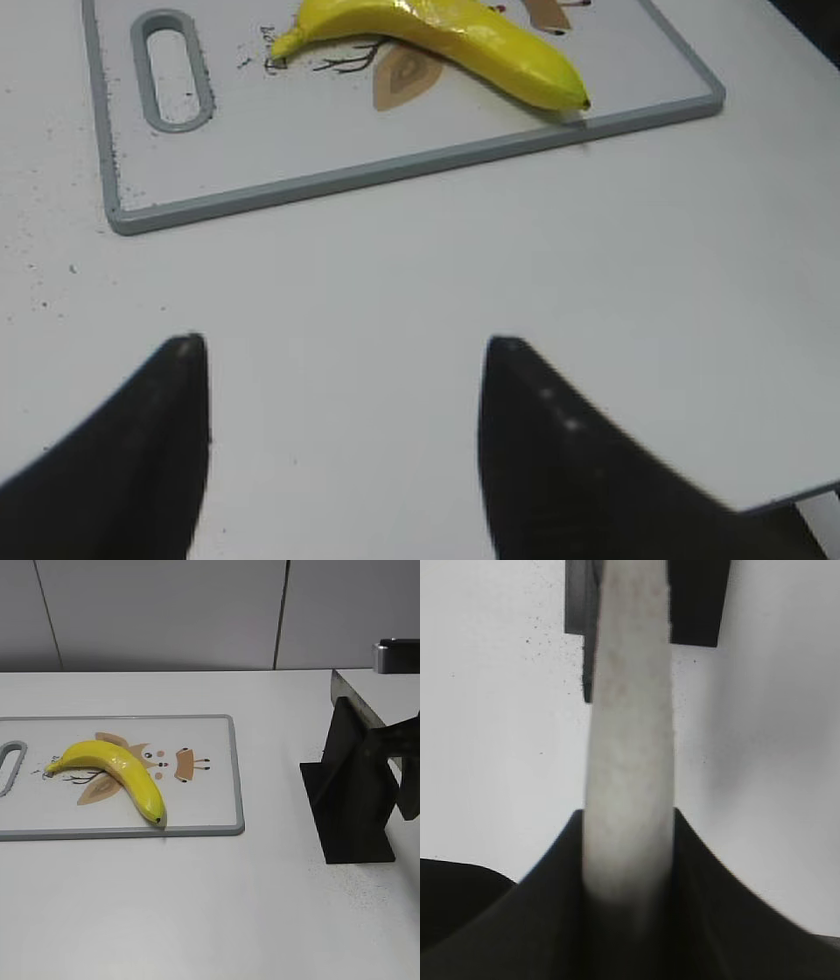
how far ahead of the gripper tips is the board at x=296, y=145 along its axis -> 325mm more.
